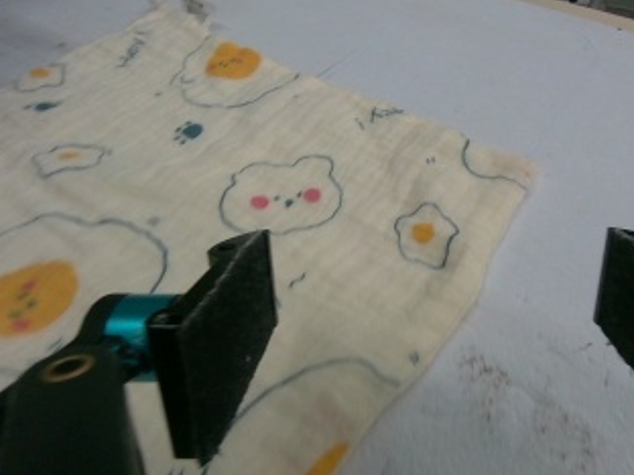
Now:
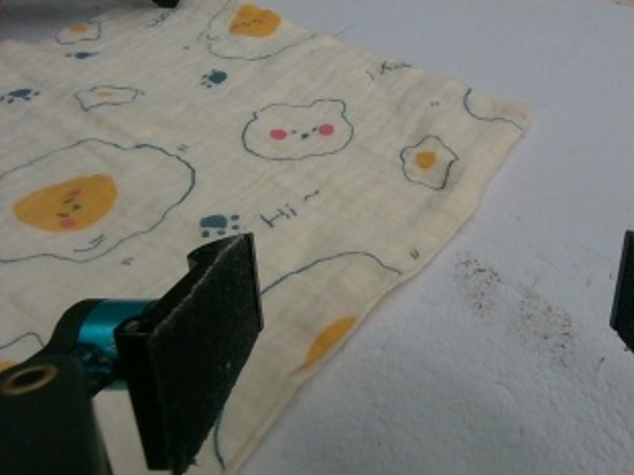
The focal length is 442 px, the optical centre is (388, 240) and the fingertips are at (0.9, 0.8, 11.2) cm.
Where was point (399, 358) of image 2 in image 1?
out of view
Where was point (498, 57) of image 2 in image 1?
[497, 100]
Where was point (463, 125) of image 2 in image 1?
[463, 188]
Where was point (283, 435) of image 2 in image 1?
out of view
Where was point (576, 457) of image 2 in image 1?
out of view
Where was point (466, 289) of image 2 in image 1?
[472, 395]
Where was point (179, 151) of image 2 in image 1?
[149, 226]
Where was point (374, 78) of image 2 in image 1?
[364, 128]
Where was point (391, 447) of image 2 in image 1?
out of view
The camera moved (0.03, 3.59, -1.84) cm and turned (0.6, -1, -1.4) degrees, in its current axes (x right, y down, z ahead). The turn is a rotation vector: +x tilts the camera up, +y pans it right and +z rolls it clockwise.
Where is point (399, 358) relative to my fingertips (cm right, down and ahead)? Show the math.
In image 1: out of view, so can't triangulate
Depth ≈ 14.3 cm
Right of the camera = (x - centre x) · depth / focal length = (399 - 388) · 14.3 / 442 = 0.4 cm
Down from the camera = (y - centre y) · depth / focal length = (358 - 240) · 14.3 / 442 = 3.8 cm
Offset = (right, down, depth) - fingertips = (0.4, 3.8, 14.3) - (0.9, 0.8, 11.2) = (-0.5, 3.0, 3.1) cm
Would the fingertips close on that exact spot? no
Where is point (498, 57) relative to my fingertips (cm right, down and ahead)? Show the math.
In image 1: (497, 100)
Lens distortion: small
With the camera's turn undone = (497, 100) rotated by (-0.6, 1, 1.4) degrees = (508, 107)
Shift in y = 107 - 57 = 50 px
Pixels from centre = 107 - 240 = -133 px
Depth = (focal length · move down - pixels from centre · move ahead) / shift = (442 · 3.59 - (-133) · (-1.84)) / 50 = (1586.78 - 244.72) / 50 = 1342.06 / 50 = 26.8 cm
Right of the camera = (x - centre x) · depth / focal length = (498 - 388) · 26.8 / 442 = 6.7 cm
Down from the camera = (y - centre y) · depth / focal length = (57 - 240) · 26.8 / 442 = -11.1 cm
Offset = (right, down, depth) - fingertips = (6.7, -11.1, 26.8) - (0.9, 0.8, 11.2) = (5.8, -11.9, 15.6) cm
Would the fingertips close on that exact spot? no
